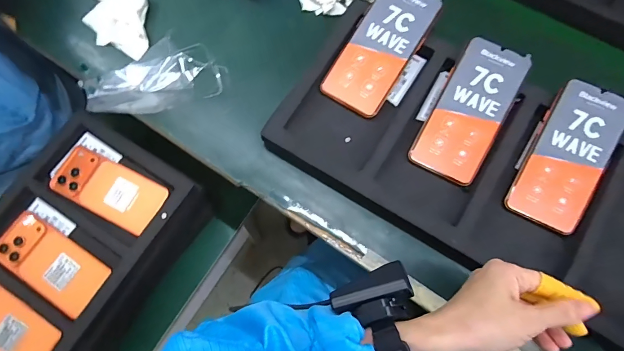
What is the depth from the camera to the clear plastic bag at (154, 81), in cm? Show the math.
Edge pixels: (87, 108), (225, 69)
Actual size across the view ≈ 18.1 cm
Size in pixels = √((225 - 87)² + (108 - 69)²) = 143 px
Focal length ≈ 360 px
Distance = focal length · actual size / size in pixels = 360 · 18.1 / 143 = 45.6 cm
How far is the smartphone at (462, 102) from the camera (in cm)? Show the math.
Edge pixels: (503, 48), (436, 174)
Actual size across the view ≈ 16.4 cm
Size in pixels = √((503 - 436)² + (174 - 48)²) = 143 px
Distance = focal length · actual size / size in pixels = 360 · 16.4 / 143 = 41.3 cm
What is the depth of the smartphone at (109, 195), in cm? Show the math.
Edge pixels: (60, 163), (157, 214)
Actual size across the view ≈ 16.0 cm
Size in pixels = √((157 - 60)² + (214 - 163)²) = 110 px
Distance = focal length · actual size / size in pixels = 360 · 16.0 / 110 = 52.4 cm
